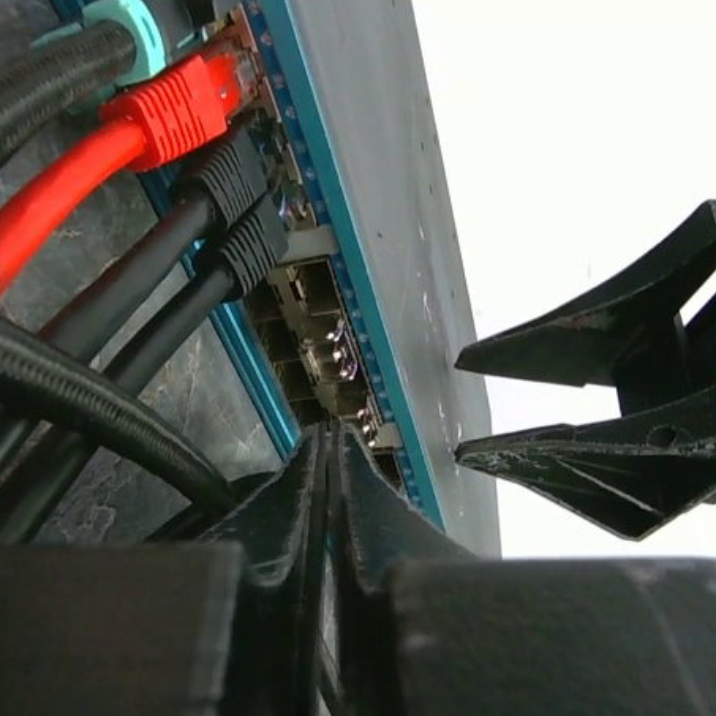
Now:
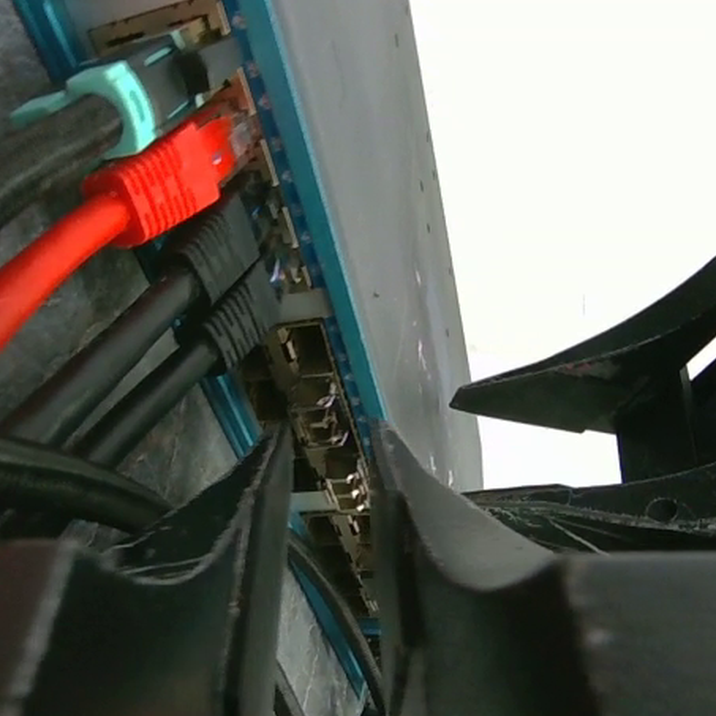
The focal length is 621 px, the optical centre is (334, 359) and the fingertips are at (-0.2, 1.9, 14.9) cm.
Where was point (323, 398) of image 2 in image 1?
[332, 332]
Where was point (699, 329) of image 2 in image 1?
[689, 274]
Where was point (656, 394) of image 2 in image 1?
[652, 342]
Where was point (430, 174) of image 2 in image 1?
[431, 138]
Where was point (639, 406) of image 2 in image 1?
[636, 356]
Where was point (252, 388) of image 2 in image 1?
[263, 329]
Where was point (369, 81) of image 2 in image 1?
[366, 33]
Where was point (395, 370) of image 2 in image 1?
[402, 313]
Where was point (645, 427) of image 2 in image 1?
[642, 373]
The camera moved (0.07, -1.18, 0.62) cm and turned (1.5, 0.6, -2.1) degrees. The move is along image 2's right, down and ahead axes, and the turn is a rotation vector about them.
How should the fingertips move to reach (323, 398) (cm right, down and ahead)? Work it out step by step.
In image 1: (332, 332)
Lens distortion: small
Corrected for the turn = (332, 332) rotated by (-1.5, -0.6, 2.1) degrees = (326, 348)
Disparity in y = 348 − 398 = -50 px
Pixels from centre = 348 − 359 = -11 px
Depth = (focal length × move down − pixels from centre × move ahead) ÷ disparity = (621 × (-1.18) − (-11) × 0.62) ÷ (-50) = (-732.78 − (-6.82)) ÷ (-50) = -725.96 ÷ (-50) = 14.5 cm
Right of the camera = (x − centre x) × depth ÷ focal length = (323 − 334) × 14.5 ÷ 621 = -0.3 cm
Down from the camera = (y − centre y) × depth ÷ focal length = (398 − 359) × 14.5 ÷ 621 = 0.9 cm
From the fingertips = (right, down, depth) − fingertips = (-0.3, 0.9, 14.5) − (-0.2, 1.9, 14.9) = (-0.1, -1.0, -0.4) cm
Between the fingers? yes
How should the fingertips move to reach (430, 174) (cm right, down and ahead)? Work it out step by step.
In image 1: (431, 138)
Lens distortion: small, but the point shifts too little to triangulate reliably
Depth ≈ 36.4 cm
Right of the camera = (x − centre x) × depth ÷ focal length = (430 − 334) × 36.4 ÷ 621 = 5.6 cm
Down from the camera = (y − centre y) × depth ÷ focal length = (174 − 359) × 36.4 ÷ 621 = -10.8 cm
From the fingertips = (right, down, depth) − fingertips = (5.6, -10.8, 36.4) − (-0.2, 1.9, 14.9) = (5.8, -12.7, 21.5) cm
Between the fingers? no
